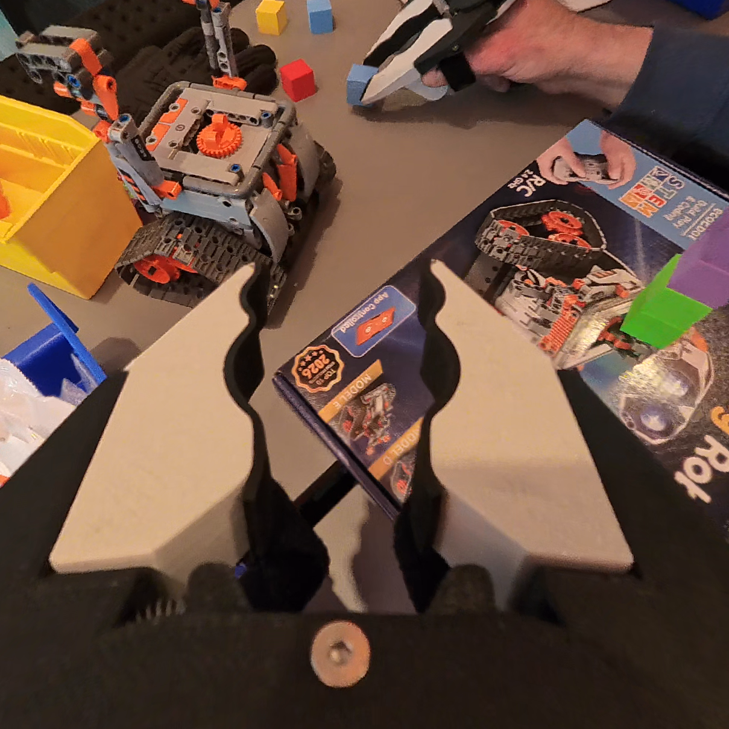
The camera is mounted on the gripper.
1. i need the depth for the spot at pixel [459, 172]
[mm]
428 mm.
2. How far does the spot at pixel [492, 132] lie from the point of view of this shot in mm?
It's about 447 mm away.
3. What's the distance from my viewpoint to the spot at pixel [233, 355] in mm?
95 mm or so.
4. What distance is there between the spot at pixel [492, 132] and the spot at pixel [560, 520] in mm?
It comes to 459 mm.
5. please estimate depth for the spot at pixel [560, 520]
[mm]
The spot at pixel [560, 520] sits about 70 mm away.
